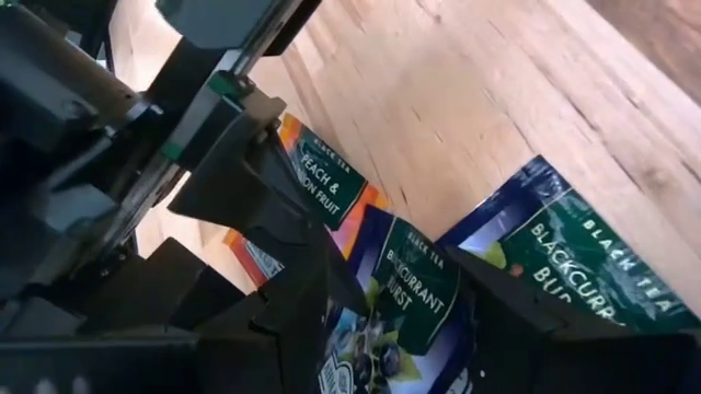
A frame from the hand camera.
- The point at (624, 313) closer than the point at (325, 290)? Yes or no?
= Yes.
- Depth to the point at (489, 53), please. Report lengths in inches. No need to be exact. Number only.
= 4
- Which has the larger distance to the camera, the point at (309, 162) or the point at (72, 328)?
= point at (309, 162)
- The point at (62, 334) is how far from the camera? Report lengths in inches. No need to be exact. Number only.
= 4
